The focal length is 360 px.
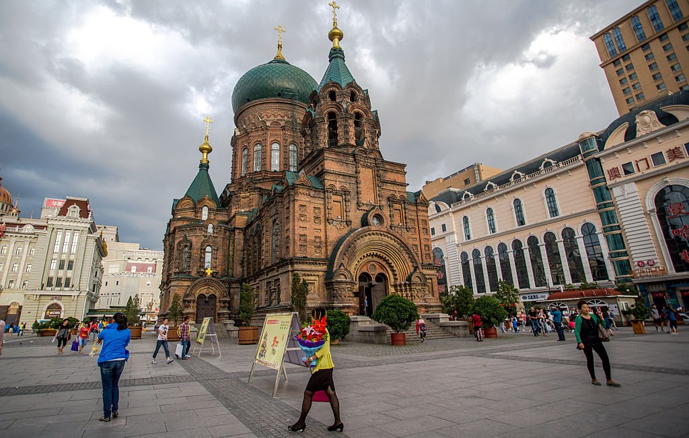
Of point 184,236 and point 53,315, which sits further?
point 53,315

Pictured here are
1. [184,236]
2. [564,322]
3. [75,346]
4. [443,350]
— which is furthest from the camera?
[184,236]

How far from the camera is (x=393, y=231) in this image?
26.4 meters

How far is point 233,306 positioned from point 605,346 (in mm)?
27997

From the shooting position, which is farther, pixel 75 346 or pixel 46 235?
pixel 46 235

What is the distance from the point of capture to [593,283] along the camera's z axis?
35000 mm

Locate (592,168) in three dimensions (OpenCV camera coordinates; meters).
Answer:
(26.02, -5.26, 37.69)

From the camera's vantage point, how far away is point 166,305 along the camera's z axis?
108 feet

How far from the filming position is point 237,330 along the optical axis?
26047 mm

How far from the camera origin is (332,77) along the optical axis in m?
30.5

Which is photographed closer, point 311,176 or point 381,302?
point 381,302

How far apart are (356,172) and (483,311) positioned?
43.5ft

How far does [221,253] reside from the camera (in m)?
34.5

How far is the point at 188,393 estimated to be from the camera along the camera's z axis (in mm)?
7730

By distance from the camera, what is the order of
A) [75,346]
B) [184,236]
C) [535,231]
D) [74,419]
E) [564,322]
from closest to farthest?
[74,419] < [75,346] < [564,322] < [184,236] < [535,231]

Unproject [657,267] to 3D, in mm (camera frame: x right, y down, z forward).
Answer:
(27852, 4347, 32000)

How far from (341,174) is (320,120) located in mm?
5298

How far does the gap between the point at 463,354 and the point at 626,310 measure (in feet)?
75.2

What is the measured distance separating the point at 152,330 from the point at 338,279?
4193 centimetres

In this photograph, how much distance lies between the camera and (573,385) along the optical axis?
7148 mm

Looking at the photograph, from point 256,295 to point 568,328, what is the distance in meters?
23.5

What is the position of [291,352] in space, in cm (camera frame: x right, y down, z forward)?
(-127, 320, 860)

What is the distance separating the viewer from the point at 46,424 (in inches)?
219
